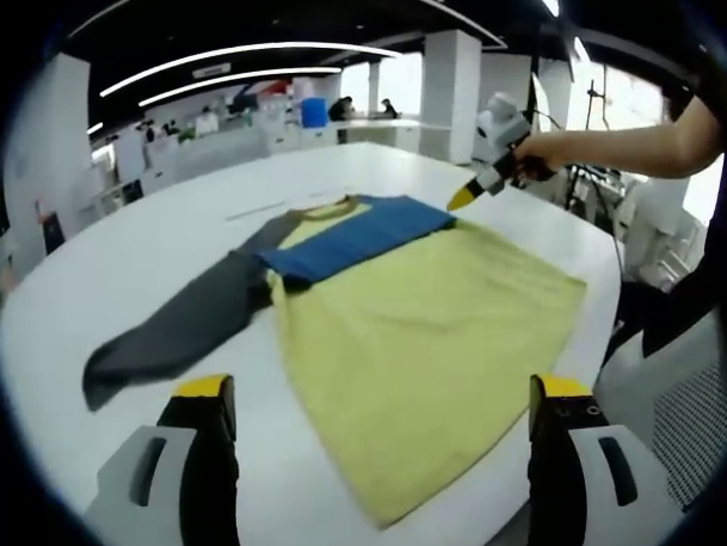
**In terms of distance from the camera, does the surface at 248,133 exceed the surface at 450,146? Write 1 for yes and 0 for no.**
0

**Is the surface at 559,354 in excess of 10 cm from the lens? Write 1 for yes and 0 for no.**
1

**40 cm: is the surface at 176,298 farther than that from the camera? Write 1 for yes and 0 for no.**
0

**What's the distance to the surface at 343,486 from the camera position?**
12 cm.

